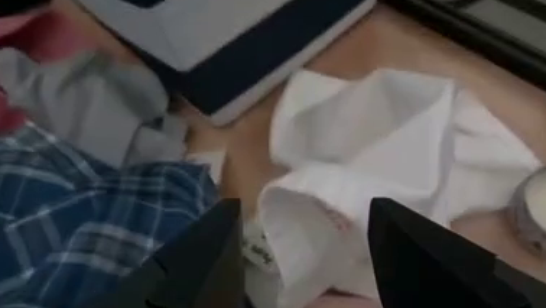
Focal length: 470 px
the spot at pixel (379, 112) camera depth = 12 in
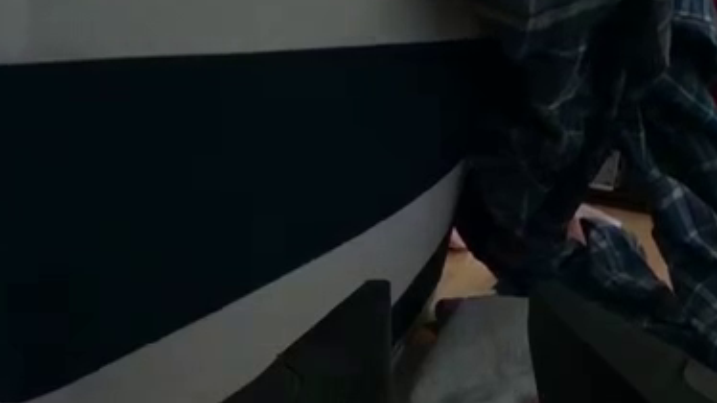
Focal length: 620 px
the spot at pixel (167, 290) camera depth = 6 in
